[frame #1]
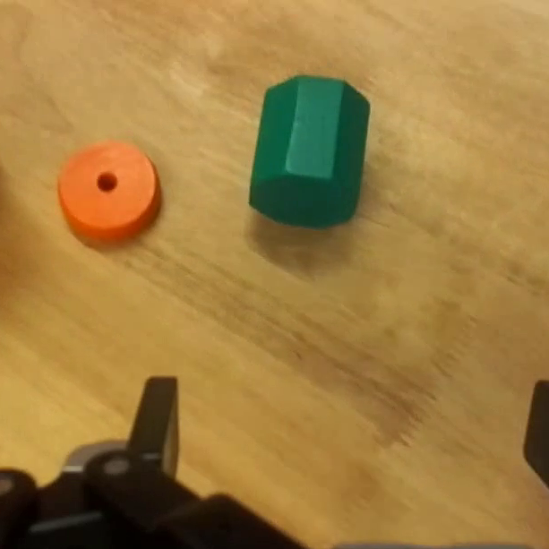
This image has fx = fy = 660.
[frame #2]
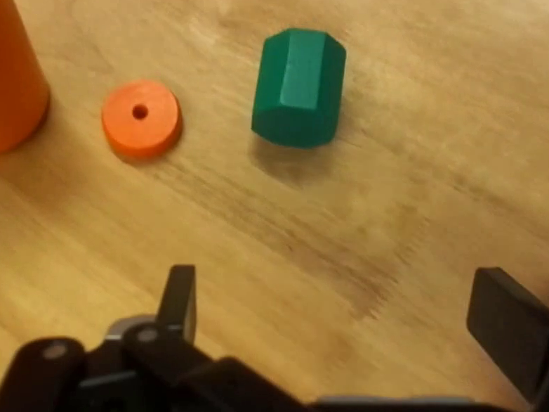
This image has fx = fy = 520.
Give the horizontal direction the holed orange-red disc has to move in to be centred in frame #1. Right
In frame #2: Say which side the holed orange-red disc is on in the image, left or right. Left
